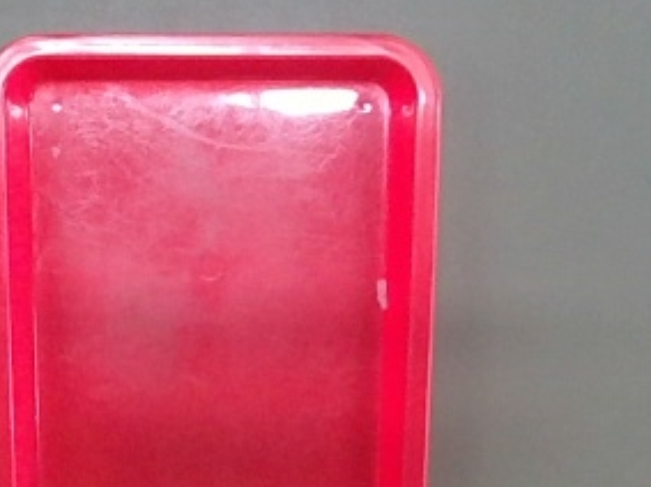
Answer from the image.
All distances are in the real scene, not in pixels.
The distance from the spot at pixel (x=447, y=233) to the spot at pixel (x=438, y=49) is 0.111 metres.
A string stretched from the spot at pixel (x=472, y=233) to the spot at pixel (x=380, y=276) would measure 0.063 metres.
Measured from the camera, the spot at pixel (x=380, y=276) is 0.564 metres away.
